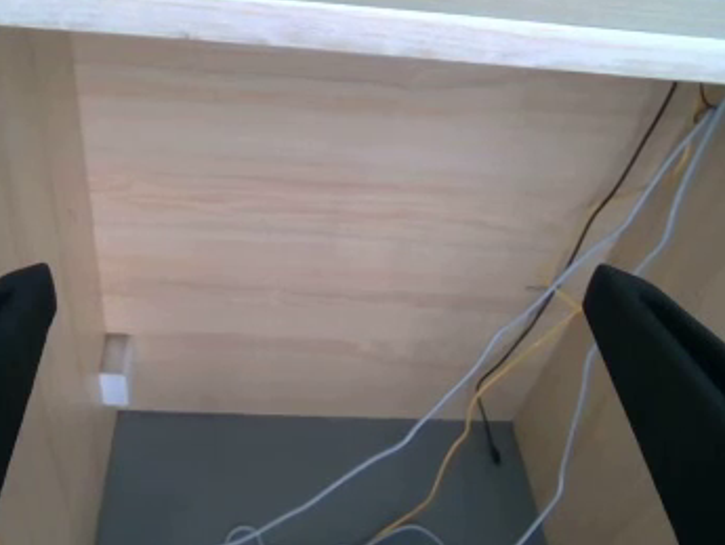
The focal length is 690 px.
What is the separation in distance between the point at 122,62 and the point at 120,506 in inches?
25.99

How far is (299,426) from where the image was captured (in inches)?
46.07

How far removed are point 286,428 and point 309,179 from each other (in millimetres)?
485

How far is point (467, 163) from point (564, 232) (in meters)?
0.195

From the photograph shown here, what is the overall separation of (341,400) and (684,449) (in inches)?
43.31

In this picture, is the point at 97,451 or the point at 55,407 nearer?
the point at 55,407

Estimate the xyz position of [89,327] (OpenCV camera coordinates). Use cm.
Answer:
(-36.0, 7.3, 86.9)

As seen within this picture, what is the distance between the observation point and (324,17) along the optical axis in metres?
0.264

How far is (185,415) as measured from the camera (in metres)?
1.134

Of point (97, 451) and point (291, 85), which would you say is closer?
point (291, 85)

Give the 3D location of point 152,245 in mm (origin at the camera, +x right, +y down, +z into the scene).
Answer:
(-281, -35, 896)

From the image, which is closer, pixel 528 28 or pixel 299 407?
pixel 528 28

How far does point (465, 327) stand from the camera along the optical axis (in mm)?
1097

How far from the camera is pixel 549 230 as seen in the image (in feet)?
3.223

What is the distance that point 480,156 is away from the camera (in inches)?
34.82

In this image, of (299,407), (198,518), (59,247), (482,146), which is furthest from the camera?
(299,407)

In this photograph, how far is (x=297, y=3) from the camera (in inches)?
10.21

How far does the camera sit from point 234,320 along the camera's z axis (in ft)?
3.332

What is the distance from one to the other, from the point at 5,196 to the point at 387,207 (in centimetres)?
50.3

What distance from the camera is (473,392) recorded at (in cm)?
119.5

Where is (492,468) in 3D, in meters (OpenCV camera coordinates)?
(0.217, 0.336, 1.193)

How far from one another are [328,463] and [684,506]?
107.3 cm

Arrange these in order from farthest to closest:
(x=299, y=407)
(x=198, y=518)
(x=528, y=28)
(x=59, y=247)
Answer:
(x=299, y=407) > (x=198, y=518) > (x=59, y=247) > (x=528, y=28)
